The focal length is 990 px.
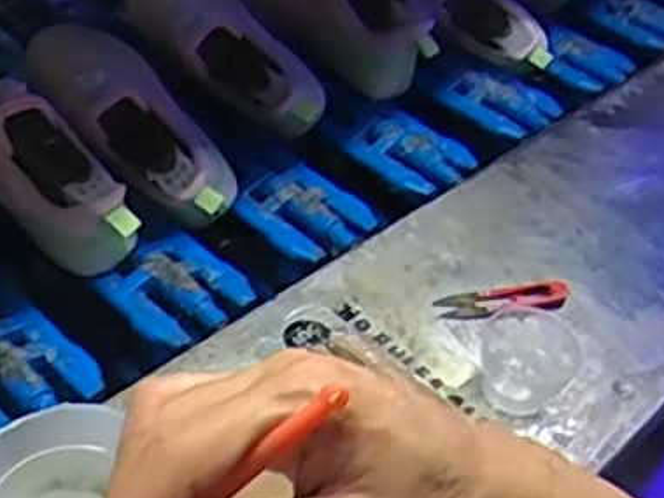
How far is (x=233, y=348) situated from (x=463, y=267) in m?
0.196

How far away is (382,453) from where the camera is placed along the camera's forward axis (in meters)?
0.290

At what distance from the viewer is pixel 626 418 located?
0.675 metres

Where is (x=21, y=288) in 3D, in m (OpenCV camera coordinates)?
(-0.288, 0.037, 0.904)

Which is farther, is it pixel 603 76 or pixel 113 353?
pixel 603 76

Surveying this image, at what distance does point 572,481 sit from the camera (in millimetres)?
326

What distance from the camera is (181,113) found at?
813 millimetres

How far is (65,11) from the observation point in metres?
0.957

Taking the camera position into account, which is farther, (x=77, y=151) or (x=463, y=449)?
(x=77, y=151)

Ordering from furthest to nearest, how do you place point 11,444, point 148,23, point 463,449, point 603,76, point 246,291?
point 603,76, point 148,23, point 246,291, point 11,444, point 463,449

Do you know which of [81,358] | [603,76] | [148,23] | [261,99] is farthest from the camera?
[603,76]

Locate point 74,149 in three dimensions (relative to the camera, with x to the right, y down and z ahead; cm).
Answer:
(-18.2, -7.0, 69.0)

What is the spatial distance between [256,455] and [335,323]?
398mm

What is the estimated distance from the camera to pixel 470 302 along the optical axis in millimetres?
718

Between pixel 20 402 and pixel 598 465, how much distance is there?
375 millimetres

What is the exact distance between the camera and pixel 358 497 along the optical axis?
290mm

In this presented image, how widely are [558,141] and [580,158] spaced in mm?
27

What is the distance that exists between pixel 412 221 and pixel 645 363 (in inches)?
7.84

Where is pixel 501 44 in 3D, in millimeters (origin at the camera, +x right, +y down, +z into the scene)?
(166, -201, 980)

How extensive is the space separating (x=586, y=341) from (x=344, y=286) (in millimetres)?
175

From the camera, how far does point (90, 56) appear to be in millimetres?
852

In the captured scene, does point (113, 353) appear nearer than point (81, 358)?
No

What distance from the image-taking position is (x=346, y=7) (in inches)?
36.63
